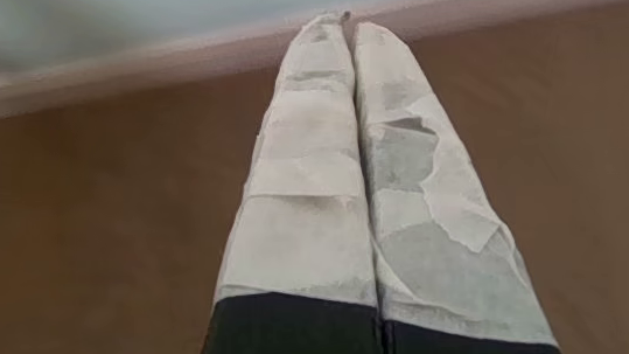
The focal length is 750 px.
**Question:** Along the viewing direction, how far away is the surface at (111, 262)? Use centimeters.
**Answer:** I'd estimate 83.6cm.

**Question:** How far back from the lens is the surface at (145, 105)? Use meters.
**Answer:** 0.865m.

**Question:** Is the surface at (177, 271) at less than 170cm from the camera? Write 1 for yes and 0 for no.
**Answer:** 1

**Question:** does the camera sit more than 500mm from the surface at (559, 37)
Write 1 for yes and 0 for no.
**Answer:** 1

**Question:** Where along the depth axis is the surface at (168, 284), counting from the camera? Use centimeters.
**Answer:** It's 82.3cm away.

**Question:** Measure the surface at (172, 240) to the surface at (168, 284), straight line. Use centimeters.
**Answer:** Roughly 4.7cm in a straight line.

